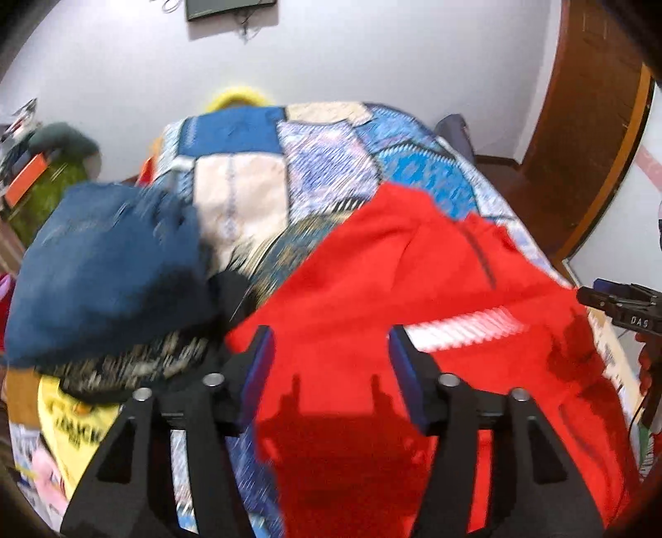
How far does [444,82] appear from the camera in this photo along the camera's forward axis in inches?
41.86

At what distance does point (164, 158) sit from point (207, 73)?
33.98 inches

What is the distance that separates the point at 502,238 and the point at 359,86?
1.13m

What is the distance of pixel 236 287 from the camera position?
0.27m

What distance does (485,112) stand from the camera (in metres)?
1.25

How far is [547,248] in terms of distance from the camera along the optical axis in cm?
108.2

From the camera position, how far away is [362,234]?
285 mm

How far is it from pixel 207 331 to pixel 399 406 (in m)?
0.19

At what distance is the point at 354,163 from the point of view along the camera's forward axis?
444mm

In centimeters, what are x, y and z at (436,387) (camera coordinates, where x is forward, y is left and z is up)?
(7.3, -3.4, -4.1)

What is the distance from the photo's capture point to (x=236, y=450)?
194 millimetres

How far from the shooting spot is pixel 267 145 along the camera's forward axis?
0.43 m

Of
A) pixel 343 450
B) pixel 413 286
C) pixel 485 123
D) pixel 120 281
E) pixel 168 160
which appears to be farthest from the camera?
pixel 485 123

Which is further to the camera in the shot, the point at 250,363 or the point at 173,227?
the point at 173,227

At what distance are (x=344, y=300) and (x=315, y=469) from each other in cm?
15.9

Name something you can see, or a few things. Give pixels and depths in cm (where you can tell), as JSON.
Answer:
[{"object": "yellow garment", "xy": [75, 426]}, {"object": "patchwork bedspread", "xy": [323, 166], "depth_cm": 45.6}, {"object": "large red jacket", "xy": [397, 298], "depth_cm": 24.7}]

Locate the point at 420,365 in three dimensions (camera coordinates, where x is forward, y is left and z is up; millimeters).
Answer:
(85, -32, -37)

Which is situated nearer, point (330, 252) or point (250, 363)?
point (250, 363)
